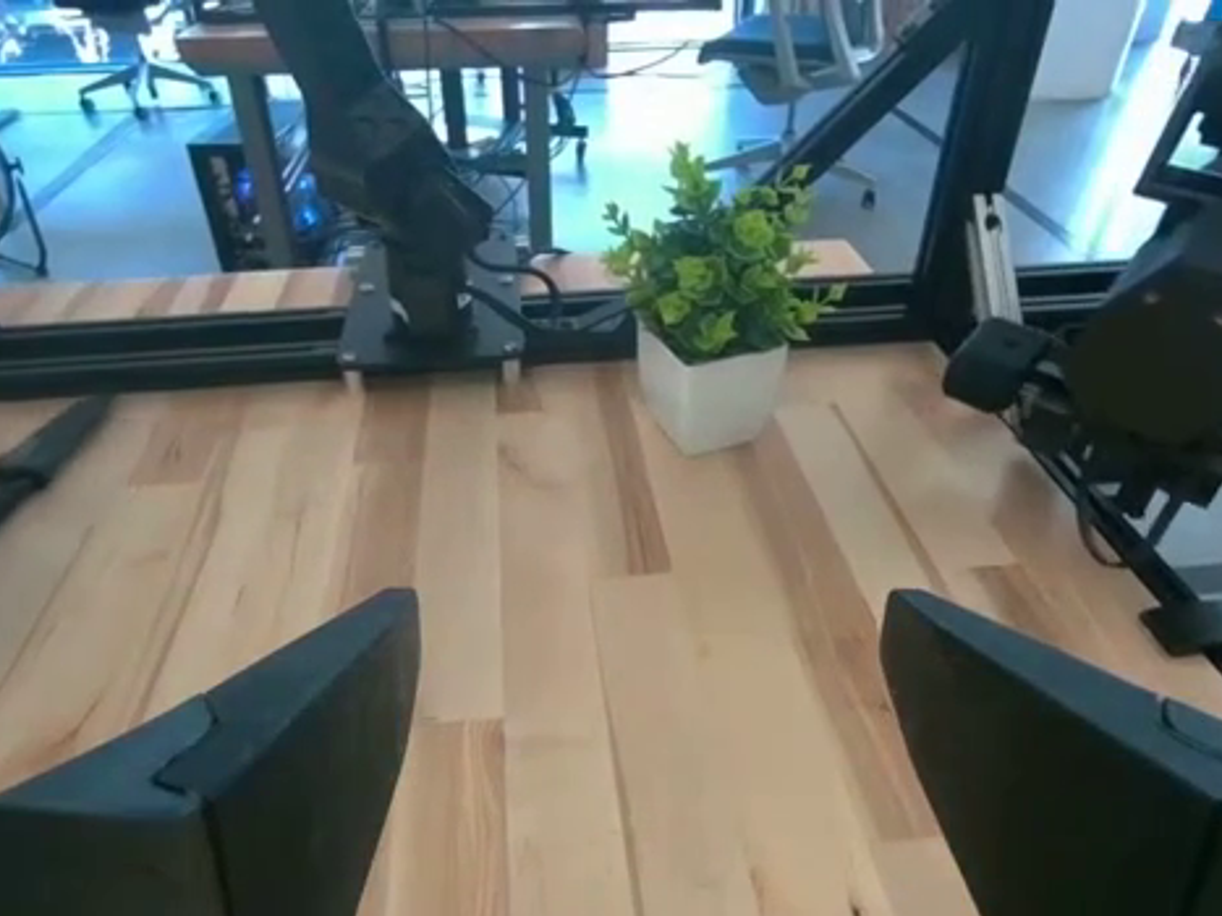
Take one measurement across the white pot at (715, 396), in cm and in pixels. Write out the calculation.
Real size ≈ 8.0 cm
Opposite edges: (641, 386), (776, 406)
Size in pixels = √((776 - 641)² + (406 - 386)²) = 136 px
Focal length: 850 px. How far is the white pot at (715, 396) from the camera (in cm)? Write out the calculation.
Depth = focal length × real size / size in pixels = 850 × 8.0 / 136 = 50.0 cm
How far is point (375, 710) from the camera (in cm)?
8.7
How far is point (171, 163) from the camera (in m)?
3.326
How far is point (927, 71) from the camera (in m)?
0.504
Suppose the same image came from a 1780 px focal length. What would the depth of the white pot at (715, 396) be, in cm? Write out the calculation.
Depth = focal length × real size / size in pixels = 1780 × 8.0 / 136 = 104.7 cm
